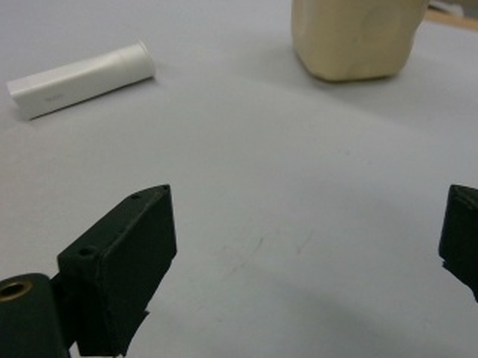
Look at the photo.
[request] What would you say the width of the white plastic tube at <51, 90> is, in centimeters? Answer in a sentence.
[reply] The estimated width of the white plastic tube at <51, 90> is 2.3 cm.
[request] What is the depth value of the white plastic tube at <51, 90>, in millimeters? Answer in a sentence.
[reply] The z-distance from the camera to the white plastic tube at <51, 90> is 207 mm.
